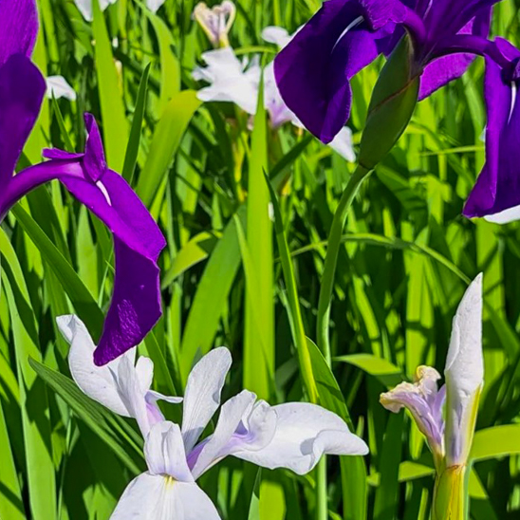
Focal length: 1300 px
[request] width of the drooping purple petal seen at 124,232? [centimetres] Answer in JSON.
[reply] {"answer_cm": 4.6}
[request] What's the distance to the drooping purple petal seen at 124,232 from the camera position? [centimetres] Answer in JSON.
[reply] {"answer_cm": 40.3}
